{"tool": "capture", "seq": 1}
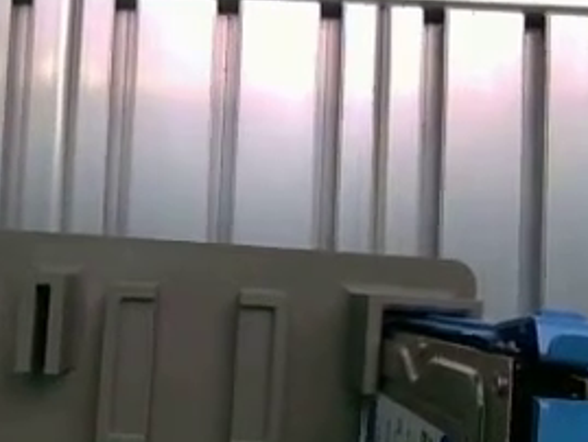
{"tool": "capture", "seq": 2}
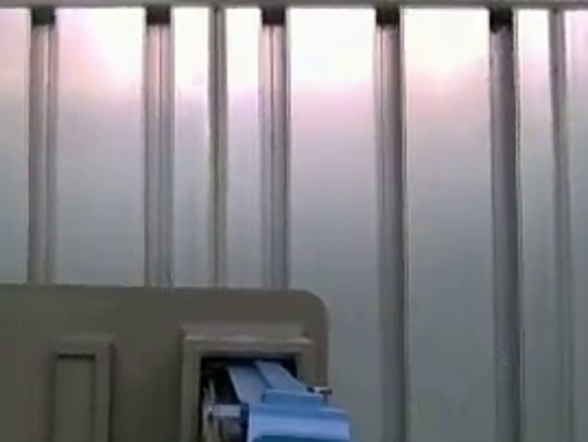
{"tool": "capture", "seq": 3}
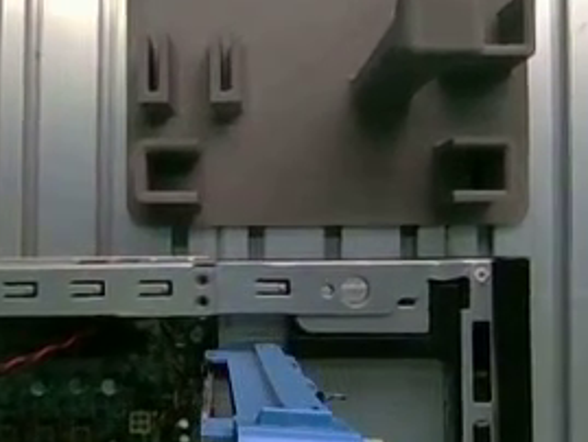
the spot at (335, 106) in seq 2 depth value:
12 inches.
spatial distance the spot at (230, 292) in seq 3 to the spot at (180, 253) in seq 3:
7 inches.
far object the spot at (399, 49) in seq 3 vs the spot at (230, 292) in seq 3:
The spot at (399, 49) in seq 3.
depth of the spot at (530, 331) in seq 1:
7 inches.
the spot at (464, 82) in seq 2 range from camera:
12 inches.
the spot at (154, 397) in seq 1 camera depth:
12 inches.
